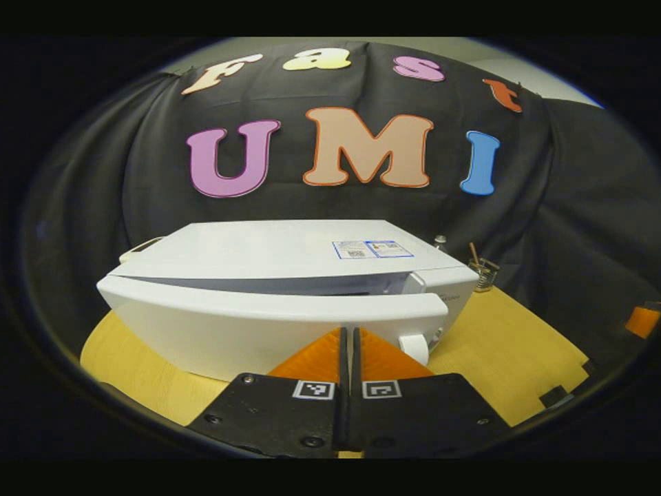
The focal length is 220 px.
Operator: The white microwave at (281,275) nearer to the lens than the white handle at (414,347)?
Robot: no
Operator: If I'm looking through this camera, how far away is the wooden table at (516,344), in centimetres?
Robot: approximately 29.6 centimetres
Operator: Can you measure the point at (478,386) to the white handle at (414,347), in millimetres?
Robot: approximately 270 millimetres
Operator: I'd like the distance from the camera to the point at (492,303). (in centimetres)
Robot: approximately 46.2 centimetres
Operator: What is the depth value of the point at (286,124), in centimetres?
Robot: approximately 49.6 centimetres
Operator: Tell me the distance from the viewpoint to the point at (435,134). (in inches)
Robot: approximately 20.1 inches
